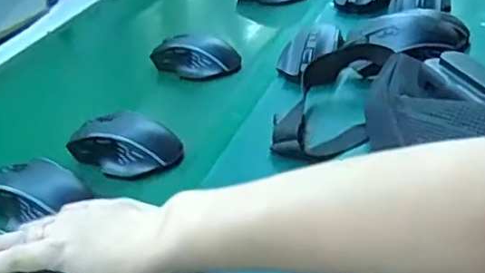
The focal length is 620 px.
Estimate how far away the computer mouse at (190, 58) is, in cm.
75.6
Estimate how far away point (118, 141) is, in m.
0.580
